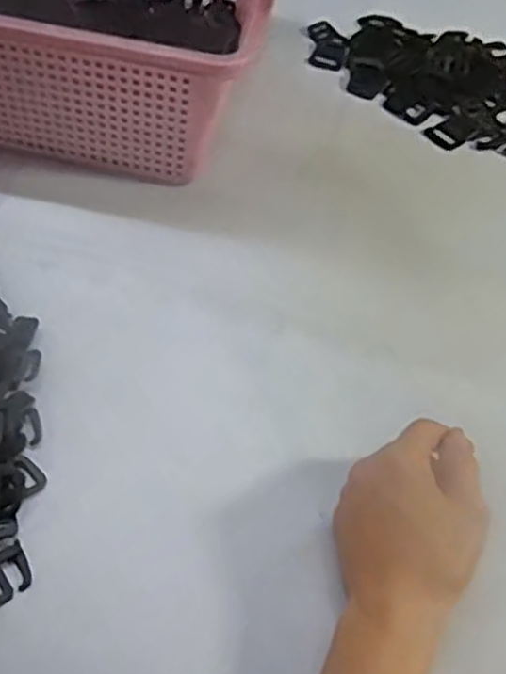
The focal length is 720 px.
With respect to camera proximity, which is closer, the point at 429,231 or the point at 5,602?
the point at 5,602

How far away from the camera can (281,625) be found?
374mm

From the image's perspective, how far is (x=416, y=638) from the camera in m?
0.330

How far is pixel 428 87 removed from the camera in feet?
2.382

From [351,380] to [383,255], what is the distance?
0.119m

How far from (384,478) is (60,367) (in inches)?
8.28

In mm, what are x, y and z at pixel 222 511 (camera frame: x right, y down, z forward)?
(-18, 101, 411)

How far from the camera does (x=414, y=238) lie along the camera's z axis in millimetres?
568

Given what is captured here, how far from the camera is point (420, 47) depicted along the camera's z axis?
2.545 feet

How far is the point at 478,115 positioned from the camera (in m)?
0.719

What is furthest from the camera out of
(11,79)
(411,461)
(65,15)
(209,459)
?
(65,15)

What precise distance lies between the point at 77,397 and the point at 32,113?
24.4 centimetres

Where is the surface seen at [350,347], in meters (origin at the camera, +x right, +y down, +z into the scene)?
(0.065, 0.008, 0.497)

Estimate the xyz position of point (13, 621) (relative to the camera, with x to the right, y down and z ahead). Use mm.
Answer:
(-122, 145, 349)

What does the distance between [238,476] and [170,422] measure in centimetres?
5.5

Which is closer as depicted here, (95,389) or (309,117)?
(95,389)

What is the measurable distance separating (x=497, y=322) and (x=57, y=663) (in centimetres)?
37.6

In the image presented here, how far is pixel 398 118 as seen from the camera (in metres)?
0.697

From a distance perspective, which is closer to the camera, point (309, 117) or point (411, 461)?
point (411, 461)

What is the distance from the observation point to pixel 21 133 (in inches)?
22.19

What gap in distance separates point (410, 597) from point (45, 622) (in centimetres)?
18.0

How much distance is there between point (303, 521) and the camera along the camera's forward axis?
1.358ft

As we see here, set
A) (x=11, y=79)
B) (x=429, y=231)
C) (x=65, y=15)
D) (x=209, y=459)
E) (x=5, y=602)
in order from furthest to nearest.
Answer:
(x=65, y=15) > (x=429, y=231) > (x=11, y=79) > (x=209, y=459) > (x=5, y=602)
